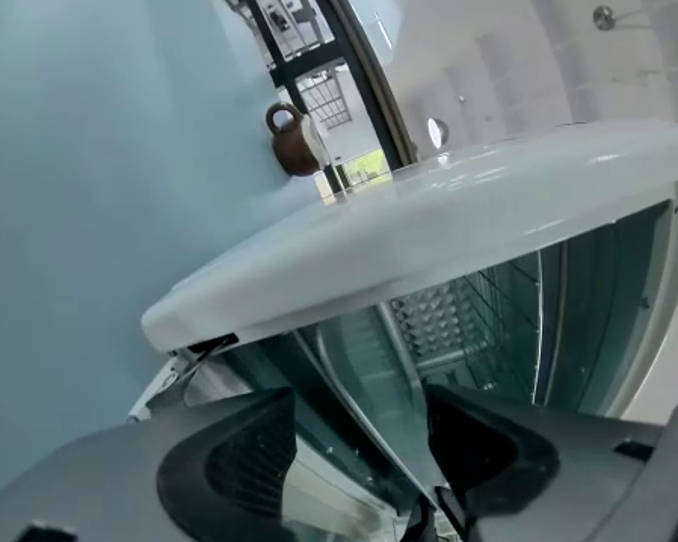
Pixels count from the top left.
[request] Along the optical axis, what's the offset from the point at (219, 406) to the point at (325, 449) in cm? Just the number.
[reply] 8.0
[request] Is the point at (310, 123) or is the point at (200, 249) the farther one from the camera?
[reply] point at (310, 123)
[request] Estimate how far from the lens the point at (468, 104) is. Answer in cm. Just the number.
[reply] 313.5
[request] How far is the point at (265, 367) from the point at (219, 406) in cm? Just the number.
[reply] 6.8
